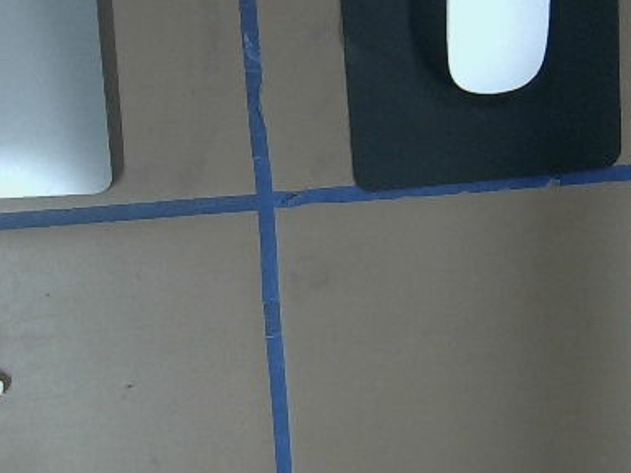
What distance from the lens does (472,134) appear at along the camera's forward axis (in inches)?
18.56

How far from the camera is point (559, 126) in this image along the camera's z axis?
475 millimetres

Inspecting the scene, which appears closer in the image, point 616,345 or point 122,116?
point 122,116

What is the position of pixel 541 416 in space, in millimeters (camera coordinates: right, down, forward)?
(147, 117, 498)

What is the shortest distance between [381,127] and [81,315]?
0.712 feet

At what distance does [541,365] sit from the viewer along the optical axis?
0.493 m

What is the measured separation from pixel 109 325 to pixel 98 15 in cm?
18.4

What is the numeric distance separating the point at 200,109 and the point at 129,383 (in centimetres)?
17.6

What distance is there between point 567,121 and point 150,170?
255 millimetres

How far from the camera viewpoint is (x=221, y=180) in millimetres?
462

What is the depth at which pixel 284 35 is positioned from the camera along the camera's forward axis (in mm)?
455

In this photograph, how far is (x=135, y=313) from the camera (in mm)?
467

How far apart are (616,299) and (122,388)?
31.9 cm

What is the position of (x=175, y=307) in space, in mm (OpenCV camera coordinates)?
(-87, 44, 469)

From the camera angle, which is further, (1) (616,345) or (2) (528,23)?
(1) (616,345)

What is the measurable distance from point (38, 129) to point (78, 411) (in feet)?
0.578

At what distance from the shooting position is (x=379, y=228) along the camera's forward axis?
1.554ft

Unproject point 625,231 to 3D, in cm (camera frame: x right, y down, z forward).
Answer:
(19.4, -0.3, 48.7)

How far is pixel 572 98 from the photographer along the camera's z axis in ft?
1.555

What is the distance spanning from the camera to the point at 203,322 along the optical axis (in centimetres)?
47.1
